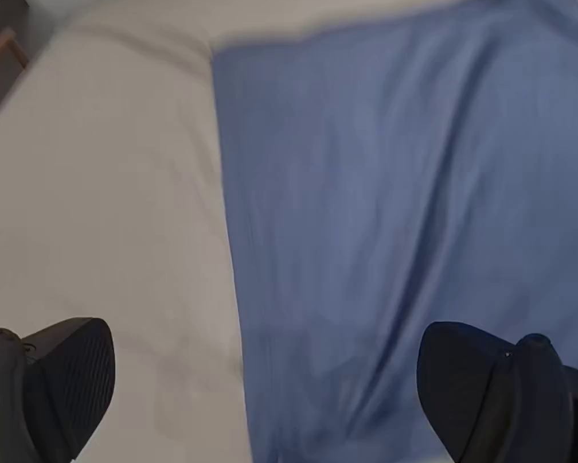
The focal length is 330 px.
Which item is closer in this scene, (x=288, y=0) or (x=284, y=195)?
(x=284, y=195)

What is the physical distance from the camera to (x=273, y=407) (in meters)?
0.198

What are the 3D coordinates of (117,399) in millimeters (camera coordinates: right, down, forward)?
(-129, 138, 215)

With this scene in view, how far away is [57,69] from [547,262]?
905mm

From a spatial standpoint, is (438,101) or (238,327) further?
(438,101)

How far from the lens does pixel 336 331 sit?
0.215 m

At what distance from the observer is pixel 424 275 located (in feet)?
0.716

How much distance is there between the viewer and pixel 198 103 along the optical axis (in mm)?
360

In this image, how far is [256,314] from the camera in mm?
232

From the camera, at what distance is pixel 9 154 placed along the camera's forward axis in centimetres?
42.7

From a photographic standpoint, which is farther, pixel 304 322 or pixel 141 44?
pixel 141 44

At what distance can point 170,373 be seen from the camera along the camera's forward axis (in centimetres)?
22.1

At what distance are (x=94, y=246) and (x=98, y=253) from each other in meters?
0.012

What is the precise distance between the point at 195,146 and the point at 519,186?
31.3 centimetres

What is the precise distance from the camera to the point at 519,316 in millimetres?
187

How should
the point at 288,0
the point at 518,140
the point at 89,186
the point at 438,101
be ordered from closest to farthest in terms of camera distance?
the point at 518,140 → the point at 438,101 → the point at 89,186 → the point at 288,0

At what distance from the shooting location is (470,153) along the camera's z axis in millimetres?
251

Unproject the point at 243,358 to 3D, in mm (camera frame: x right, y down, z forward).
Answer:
(-30, 90, 219)

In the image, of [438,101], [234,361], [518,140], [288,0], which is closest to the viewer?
[234,361]

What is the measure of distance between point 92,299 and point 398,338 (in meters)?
0.256

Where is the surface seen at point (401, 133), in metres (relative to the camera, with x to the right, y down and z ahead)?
(0.103, -0.085, 0.276)

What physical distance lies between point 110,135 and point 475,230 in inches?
16.58

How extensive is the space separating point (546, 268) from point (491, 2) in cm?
43.2
